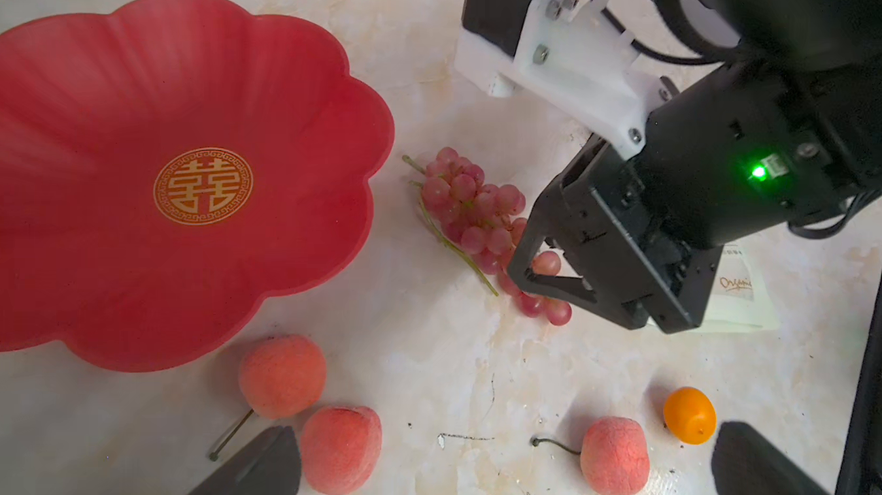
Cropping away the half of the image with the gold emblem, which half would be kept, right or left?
right

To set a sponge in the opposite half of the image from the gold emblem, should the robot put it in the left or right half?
right

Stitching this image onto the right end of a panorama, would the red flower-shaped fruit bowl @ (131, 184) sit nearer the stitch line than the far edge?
yes

